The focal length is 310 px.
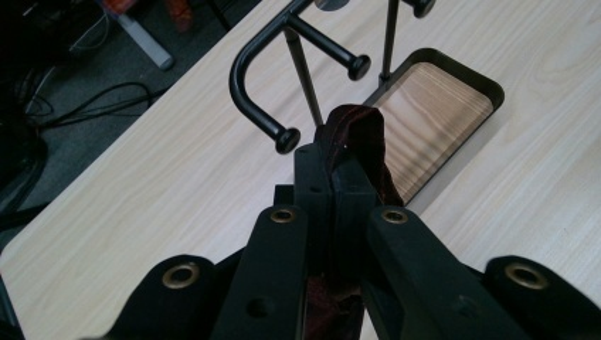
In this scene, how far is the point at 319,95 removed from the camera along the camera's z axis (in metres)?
0.360

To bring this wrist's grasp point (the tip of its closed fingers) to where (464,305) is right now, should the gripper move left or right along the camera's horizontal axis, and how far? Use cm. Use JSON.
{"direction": "right", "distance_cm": 1.8}

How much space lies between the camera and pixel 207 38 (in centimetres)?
130.4

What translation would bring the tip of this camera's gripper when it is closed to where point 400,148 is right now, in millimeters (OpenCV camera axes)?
(89, -24, 194)

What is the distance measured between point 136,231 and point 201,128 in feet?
0.471

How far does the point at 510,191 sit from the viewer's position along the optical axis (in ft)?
0.913

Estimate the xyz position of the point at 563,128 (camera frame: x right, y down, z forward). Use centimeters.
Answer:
(24.6, -3.9, 28.6)

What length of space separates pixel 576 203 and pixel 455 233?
103 millimetres

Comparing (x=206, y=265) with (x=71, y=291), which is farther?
(x=71, y=291)

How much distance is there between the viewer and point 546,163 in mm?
280

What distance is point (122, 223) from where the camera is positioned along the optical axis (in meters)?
0.364

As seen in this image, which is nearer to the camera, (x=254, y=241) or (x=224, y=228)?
(x=254, y=241)

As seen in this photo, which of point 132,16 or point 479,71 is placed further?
point 132,16

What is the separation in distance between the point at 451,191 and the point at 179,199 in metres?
0.292

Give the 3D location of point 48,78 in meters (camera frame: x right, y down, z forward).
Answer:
(-1.204, -0.439, 1.459)

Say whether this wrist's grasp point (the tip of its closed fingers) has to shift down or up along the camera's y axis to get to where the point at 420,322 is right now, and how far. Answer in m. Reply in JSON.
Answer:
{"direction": "down", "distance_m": 0.024}

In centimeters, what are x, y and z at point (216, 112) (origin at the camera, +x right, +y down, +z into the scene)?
(-10.6, -7.2, 38.6)

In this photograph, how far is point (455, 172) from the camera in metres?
0.295

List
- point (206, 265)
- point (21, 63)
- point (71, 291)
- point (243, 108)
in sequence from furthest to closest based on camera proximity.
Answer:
point (21, 63)
point (71, 291)
point (243, 108)
point (206, 265)

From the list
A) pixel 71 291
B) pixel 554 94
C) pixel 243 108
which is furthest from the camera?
pixel 71 291

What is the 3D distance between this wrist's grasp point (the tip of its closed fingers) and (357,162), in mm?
15

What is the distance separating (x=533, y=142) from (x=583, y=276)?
120 millimetres

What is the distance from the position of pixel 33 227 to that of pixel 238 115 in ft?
1.003

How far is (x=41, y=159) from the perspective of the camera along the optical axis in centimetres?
129.4

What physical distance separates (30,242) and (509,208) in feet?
1.787

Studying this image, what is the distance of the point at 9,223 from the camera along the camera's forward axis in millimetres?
1102

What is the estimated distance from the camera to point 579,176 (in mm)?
270
